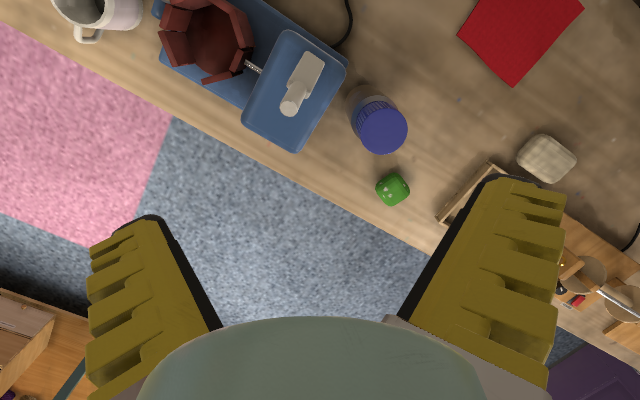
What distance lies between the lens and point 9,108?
1397mm

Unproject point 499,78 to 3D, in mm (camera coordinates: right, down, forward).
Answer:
(325, -220, 548)

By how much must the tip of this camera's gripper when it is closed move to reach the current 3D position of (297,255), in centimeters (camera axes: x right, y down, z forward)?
(-13.3, 31.7, 166.6)

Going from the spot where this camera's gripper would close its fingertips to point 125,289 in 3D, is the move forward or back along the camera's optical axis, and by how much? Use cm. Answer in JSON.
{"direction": "back", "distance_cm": 3.8}

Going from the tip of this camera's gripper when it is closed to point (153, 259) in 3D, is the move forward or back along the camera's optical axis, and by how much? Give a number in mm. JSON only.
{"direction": "back", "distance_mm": 29}

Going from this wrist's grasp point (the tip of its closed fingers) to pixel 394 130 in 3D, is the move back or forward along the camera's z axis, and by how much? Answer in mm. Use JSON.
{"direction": "forward", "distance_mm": 270}

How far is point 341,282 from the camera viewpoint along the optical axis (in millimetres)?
1880

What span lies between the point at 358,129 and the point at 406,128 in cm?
6.3

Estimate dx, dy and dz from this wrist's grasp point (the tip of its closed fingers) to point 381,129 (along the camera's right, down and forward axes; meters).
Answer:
(0.079, -0.101, 0.270)

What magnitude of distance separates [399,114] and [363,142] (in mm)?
56

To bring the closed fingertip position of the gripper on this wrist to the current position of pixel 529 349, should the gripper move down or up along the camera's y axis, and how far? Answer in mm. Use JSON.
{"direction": "down", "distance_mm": 17}

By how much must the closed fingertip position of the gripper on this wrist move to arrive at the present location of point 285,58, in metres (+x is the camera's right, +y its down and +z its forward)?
(-0.046, -0.200, 0.288)

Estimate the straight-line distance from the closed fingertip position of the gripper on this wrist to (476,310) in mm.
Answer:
67

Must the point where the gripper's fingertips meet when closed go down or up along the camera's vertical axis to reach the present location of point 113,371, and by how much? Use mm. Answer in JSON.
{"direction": "down", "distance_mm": 26}

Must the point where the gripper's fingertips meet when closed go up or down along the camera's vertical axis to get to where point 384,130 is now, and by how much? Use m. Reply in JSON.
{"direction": "up", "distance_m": 0.100}

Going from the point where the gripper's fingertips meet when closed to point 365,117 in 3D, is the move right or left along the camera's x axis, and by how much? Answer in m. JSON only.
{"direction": "right", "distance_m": 0.058}

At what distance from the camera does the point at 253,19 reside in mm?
479

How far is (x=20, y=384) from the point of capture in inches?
82.26

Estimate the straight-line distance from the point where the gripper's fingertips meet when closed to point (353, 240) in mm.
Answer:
1644

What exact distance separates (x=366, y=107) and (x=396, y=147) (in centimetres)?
7.1
